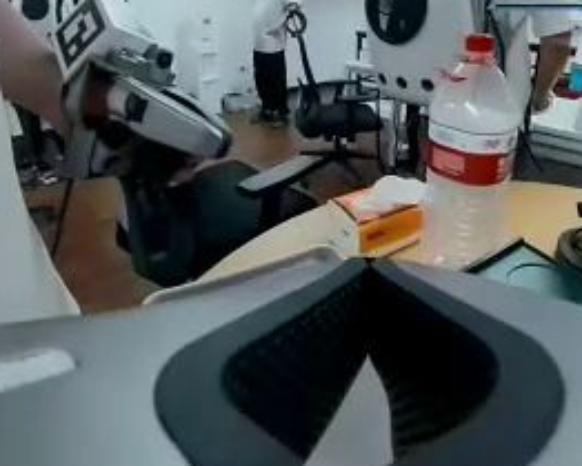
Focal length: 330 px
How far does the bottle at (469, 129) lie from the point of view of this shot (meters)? 0.284m.
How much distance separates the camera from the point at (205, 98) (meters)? 3.642m.
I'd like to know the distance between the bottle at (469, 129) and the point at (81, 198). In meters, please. 2.519m.
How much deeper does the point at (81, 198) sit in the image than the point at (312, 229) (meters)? 1.632m.
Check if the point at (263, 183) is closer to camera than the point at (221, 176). Yes.
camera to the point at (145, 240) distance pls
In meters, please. 0.947m.
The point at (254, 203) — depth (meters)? 1.159m.
